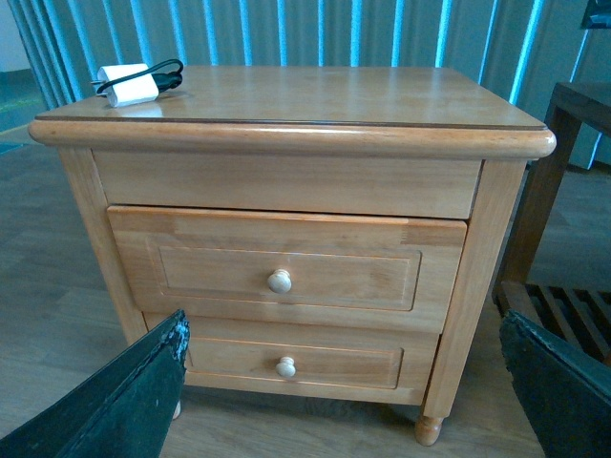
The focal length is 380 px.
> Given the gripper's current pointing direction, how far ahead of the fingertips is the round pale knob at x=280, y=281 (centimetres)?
24.8 cm
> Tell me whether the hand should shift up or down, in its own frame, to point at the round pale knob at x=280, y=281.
down
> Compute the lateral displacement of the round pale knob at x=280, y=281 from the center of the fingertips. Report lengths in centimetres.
left by 3.6 cm
